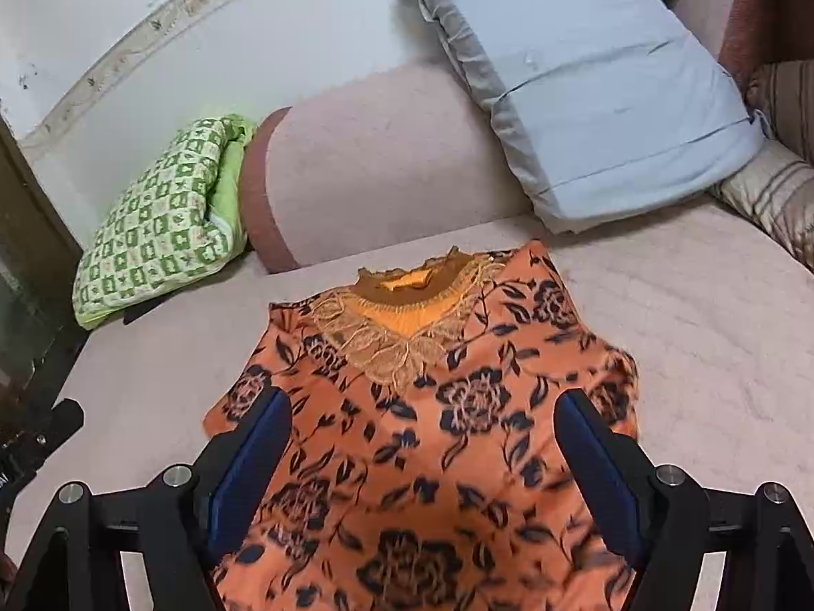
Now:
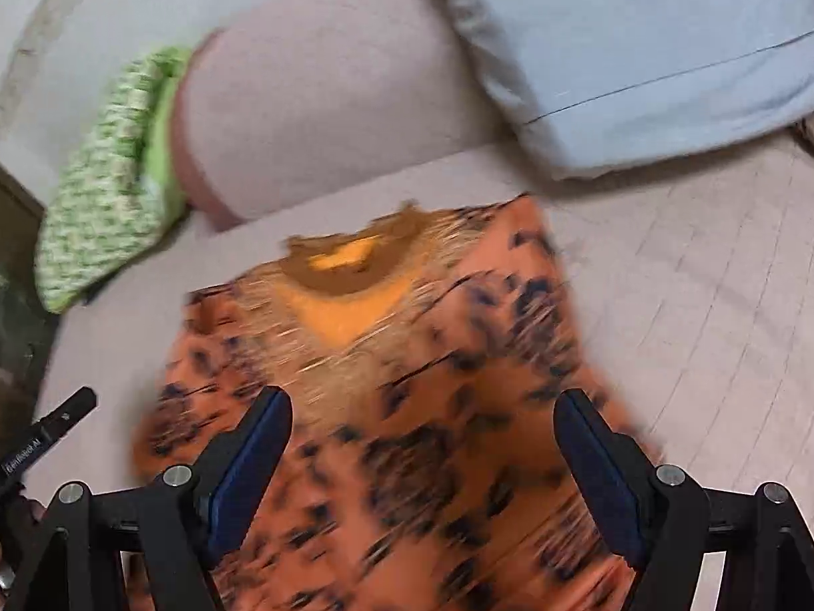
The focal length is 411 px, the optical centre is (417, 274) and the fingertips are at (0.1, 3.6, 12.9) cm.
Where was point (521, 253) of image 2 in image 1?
[536, 269]
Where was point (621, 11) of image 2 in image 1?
[599, 123]
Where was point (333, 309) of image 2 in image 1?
[397, 315]
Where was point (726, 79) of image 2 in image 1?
[664, 162]
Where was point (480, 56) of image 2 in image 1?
[510, 152]
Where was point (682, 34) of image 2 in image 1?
[636, 137]
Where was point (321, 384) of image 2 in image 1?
[392, 360]
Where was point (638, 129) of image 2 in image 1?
[612, 194]
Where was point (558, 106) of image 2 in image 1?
[560, 182]
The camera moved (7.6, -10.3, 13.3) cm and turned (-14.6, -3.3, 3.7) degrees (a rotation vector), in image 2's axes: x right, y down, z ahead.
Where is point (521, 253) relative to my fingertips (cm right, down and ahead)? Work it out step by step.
In image 1: (536, 269)
Lens distortion: small
Without the rotation = (536, 269) rotated by (14.6, 3.3, -3.7) degrees = (563, 151)
Disparity in y = 151 - 253 = -102 px
Pixels from centre = 151 - 274 = -123 px
Depth = (focal length · move down - pixels from centre · move ahead) / disparity = (411 · (-10.3) - (-123) · 13.3) / (-102) = (-4233.3 - (-1635.9)) / (-102) = -2597.4 / (-102) = 25.5 cm
Right of the camera ≈ 6.6 cm
Down from the camera ≈ -1.3 cm
Offset = (right, down, depth) - fingertips = (6.6, -1.3, 25.5) - (0.1, 3.6, 12.9) = (6.5, -4.9, 12.6) cm
Between the fingers? no
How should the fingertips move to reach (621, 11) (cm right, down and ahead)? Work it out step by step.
In image 1: (599, 123)
Lens distortion: too large to triangulate
Depth ≈ 19.2 cm
Right of the camera ≈ 12.6 cm
Down from the camera ≈ -16.2 cm
Offset = (right, down, depth) - fingertips = (12.6, -16.2, 19.2) - (0.1, 3.6, 12.9) = (12.5, -19.8, 6.3) cm
Between the fingers? no
